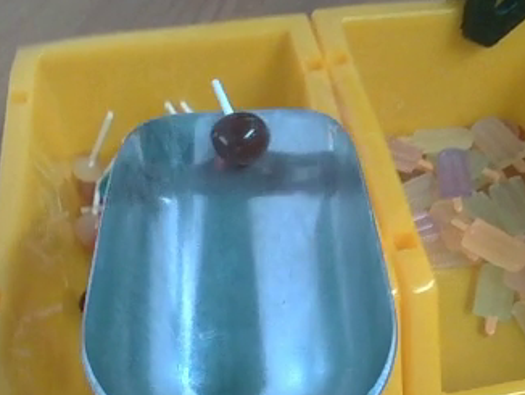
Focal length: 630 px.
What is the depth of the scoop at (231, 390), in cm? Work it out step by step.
Physical size ≈ 4.8 cm
Opposite edges: (94, 390), (380, 390)
Size in the image = 380 - 94 = 286 px
Depth = focal length * physical size / size in the image = 630 * 4.8 / 286 = 10.6 cm
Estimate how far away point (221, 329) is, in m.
0.117
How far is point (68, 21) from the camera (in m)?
0.397
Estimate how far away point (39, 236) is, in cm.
22.3
